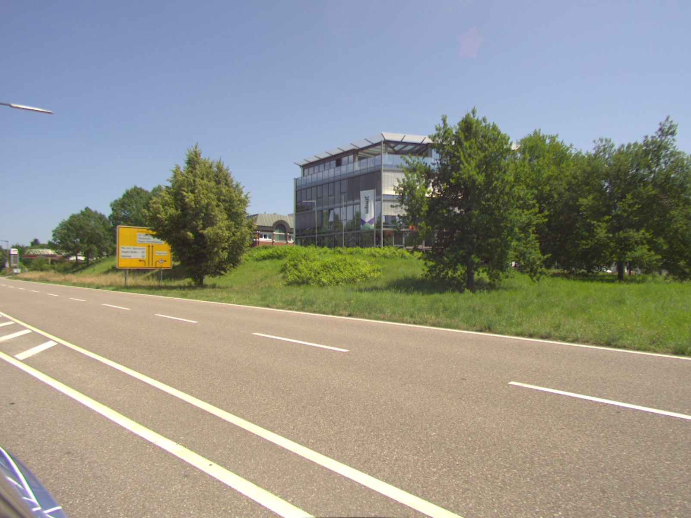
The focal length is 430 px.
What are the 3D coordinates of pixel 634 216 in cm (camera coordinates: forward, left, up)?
(2823, -1932, 273)

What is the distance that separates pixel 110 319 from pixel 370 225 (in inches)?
1288

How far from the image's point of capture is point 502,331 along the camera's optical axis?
9133 mm

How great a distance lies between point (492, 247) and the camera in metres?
22.0

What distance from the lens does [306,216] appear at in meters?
59.0

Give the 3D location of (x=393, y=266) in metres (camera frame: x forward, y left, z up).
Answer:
(32.88, -3.67, -0.57)

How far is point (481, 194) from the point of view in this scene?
23.8m

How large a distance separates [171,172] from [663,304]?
96.2 ft

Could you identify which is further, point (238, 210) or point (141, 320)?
point (238, 210)

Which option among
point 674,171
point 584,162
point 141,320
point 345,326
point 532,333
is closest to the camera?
point 532,333

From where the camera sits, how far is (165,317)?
1385 centimetres

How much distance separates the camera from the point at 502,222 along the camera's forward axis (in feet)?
73.8

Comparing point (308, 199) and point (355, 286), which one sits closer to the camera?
point (355, 286)

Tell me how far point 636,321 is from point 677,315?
96 cm

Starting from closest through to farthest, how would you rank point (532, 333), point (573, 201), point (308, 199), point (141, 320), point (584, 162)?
point (532, 333)
point (141, 320)
point (573, 201)
point (584, 162)
point (308, 199)

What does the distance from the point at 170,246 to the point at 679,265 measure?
3453 cm

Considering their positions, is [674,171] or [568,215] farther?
[568,215]

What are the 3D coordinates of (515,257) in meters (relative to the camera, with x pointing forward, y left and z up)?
(22.53, -8.97, 0.08)

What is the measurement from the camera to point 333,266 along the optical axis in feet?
107

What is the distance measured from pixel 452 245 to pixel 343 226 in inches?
1007

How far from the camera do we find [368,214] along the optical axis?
44468mm

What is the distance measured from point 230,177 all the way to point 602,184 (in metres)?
29.2

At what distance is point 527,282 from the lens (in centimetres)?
2646
